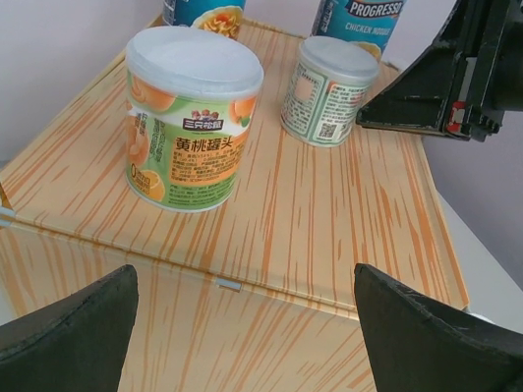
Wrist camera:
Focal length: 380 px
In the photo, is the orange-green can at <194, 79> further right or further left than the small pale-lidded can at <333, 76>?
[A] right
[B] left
[B]

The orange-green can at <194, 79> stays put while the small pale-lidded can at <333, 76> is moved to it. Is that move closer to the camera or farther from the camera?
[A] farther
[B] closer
[B]

